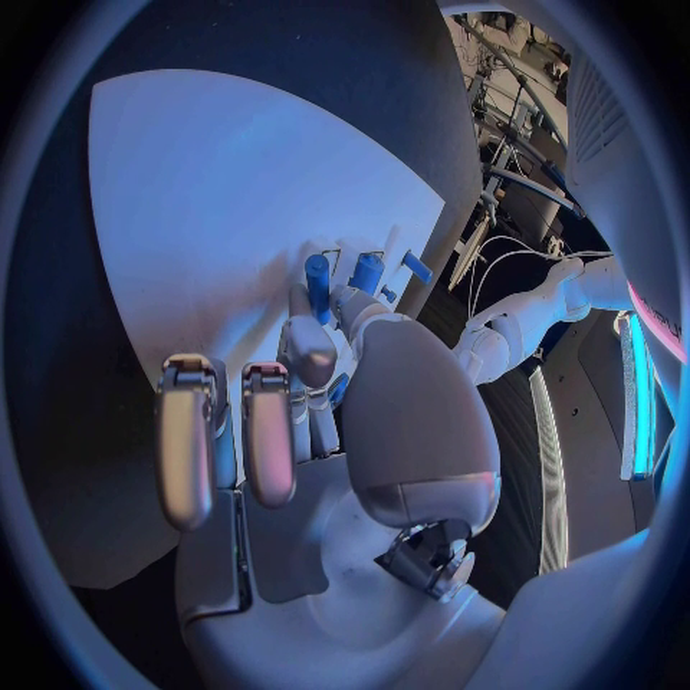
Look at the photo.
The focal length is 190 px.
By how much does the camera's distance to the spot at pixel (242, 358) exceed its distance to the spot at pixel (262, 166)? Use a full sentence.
Relative to the spot at pixel (262, 166), the spot at pixel (242, 358) is further back by 6.1 centimeters.
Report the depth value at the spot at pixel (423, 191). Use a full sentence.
Looking through the camera, the spot at pixel (423, 191) is about 19.5 centimeters away.
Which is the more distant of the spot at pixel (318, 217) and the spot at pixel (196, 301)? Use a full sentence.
From the camera's viewpoint, the farther of the spot at pixel (318, 217) and the spot at pixel (196, 301) is the spot at pixel (318, 217).
